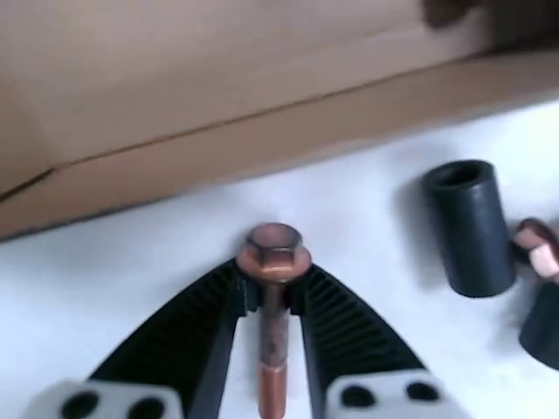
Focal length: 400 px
Comparing pixel (430, 400) with the copper hex-head bolt at (273, 255), the nearer to the camera is pixel (430, 400).
As the crow flies, the copper hex-head bolt at (273, 255) to pixel (218, 338) is 2.8cm.
Between pixel (290, 230) and pixel (176, 326), the one that comes first in depth is pixel (176, 326).
Of the two, pixel (213, 339) and pixel (237, 280), the farther is pixel (237, 280).
The distance from the camera to pixel (218, 338) is 9.4cm.
